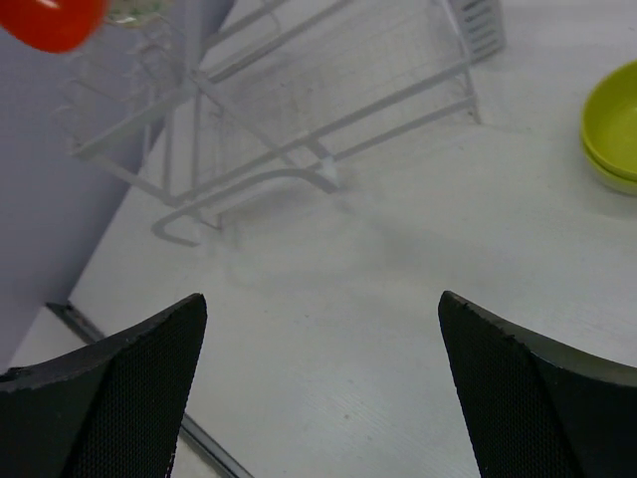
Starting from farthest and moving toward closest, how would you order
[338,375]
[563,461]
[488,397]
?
1. [338,375]
2. [488,397]
3. [563,461]

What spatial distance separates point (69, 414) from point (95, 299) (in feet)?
2.341

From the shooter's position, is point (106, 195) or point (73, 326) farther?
point (106, 195)

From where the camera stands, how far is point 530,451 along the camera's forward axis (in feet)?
0.275

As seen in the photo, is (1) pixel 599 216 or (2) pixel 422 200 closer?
(1) pixel 599 216

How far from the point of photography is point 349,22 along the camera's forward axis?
2.022 ft

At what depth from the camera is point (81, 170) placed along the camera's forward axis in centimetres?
71.5

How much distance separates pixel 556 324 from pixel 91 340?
2.202 feet

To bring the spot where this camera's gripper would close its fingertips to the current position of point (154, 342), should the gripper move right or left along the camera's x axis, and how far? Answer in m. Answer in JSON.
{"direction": "left", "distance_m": 0.044}

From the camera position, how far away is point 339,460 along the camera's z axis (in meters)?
0.400

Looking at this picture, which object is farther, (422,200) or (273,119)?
(273,119)

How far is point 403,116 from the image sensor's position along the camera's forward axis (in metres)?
0.507

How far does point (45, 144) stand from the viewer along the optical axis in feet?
2.164

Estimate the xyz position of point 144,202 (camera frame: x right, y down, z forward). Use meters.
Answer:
(-0.331, -0.078, 0.710)

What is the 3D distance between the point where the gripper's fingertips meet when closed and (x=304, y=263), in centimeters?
35.4

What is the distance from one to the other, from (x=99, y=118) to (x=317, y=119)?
0.428 m

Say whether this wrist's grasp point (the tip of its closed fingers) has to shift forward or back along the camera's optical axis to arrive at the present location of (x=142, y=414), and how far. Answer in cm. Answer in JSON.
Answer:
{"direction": "back", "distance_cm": 5.3}

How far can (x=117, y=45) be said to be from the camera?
0.699 meters

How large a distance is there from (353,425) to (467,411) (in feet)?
1.037

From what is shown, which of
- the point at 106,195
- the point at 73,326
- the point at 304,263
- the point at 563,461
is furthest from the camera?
the point at 106,195

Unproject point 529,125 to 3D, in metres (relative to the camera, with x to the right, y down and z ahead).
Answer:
(0.223, -0.131, 0.427)

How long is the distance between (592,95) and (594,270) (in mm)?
154

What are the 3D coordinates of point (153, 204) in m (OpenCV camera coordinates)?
(-0.308, -0.072, 0.696)

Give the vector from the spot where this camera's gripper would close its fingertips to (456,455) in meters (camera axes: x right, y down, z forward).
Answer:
(0.120, 0.174, 0.205)

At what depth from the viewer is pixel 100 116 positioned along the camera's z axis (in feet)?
2.332

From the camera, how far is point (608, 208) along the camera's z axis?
364 mm

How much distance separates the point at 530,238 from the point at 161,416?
379 millimetres
